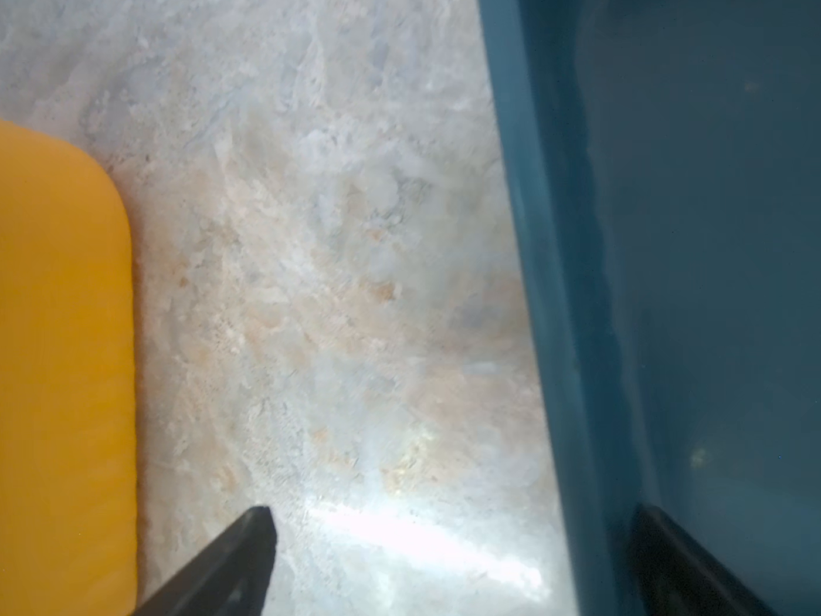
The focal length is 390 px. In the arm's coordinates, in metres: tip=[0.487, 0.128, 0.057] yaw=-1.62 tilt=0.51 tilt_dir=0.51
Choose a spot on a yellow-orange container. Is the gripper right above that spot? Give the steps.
Yellow-orange container: at (26, 310)
Going straight down, the gripper lands at: (483, 460)
Gap right in the image ≈ -0.142 m
Gap up in the image ≈ 0.046 m
Image right, in the arm's axes = (cos(yaw), sin(yaw)) = (cos(-1.62), sin(-1.62)) = (-0.049, -0.999)
Image up, in the arm's axes = (-sin(yaw), cos(yaw)) = (0.999, -0.049)
Move = gap right * image right + gap up * image up = -0.142 * (-0.049, -0.999) + 0.046 * (0.999, -0.049) = (0.053, 0.140) m
Target = tip + move = (0.487, 0.128) + (0.053, 0.140) = (0.540, 0.268) m
Distance to move = sqrt(0.053^2 + 0.140^2) = 0.150 m
Lined up (within 0.02 m)? 0.150 >= 0.02, so no
